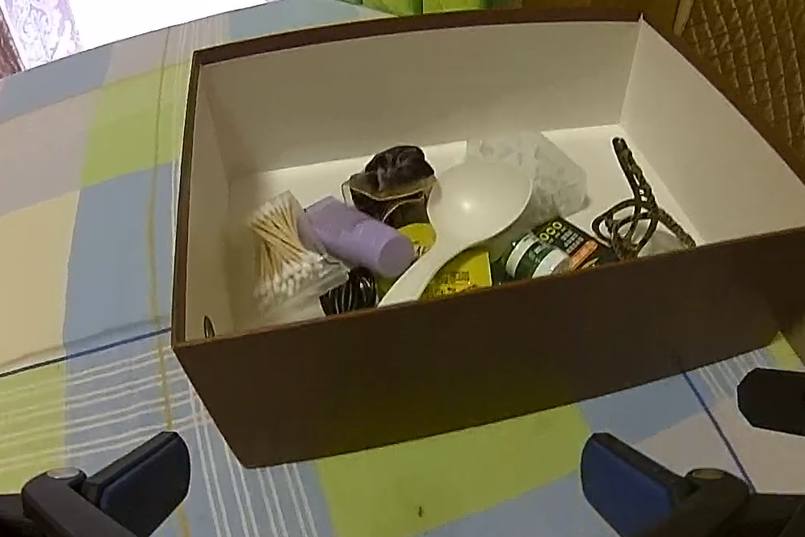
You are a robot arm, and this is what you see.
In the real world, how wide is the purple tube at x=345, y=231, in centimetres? 3.0 cm.
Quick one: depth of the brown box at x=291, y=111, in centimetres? 41.4 cm.
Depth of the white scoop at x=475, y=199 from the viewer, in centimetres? 38.8 cm.
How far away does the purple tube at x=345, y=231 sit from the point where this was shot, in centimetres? 36.3 cm.
